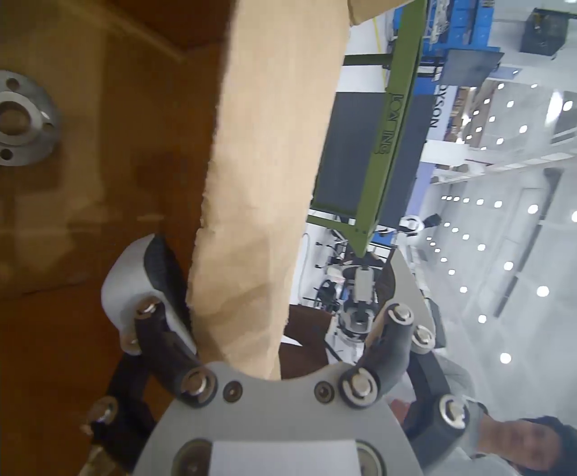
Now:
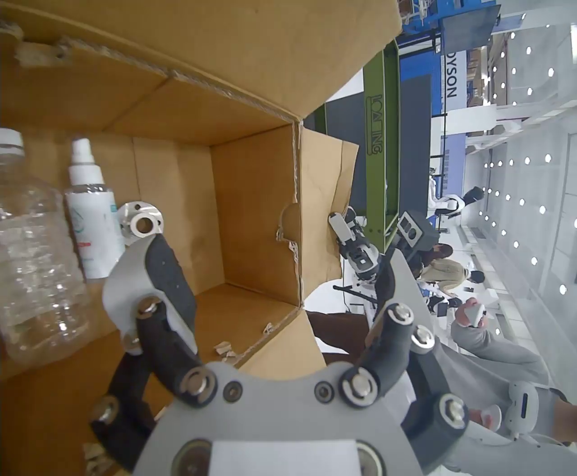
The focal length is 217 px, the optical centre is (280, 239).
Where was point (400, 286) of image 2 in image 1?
on the gripper
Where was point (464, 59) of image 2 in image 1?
[453, 95]
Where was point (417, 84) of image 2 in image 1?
[421, 101]
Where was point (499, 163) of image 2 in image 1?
[456, 198]
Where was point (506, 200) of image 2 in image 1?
[452, 232]
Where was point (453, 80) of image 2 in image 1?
[438, 112]
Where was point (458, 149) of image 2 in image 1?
[425, 177]
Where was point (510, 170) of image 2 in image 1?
[464, 206]
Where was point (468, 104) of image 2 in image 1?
[444, 138]
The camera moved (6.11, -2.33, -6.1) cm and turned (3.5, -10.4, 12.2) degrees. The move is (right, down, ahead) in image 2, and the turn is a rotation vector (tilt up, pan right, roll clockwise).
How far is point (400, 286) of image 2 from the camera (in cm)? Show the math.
In image 1: it moves with the camera, so can't triangulate
Depth by eye ≈ 9.4 cm
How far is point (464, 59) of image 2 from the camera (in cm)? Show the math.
In image 1: (453, 95)
Lens distortion: too large to triangulate
Depth by eye ≈ 457.6 cm
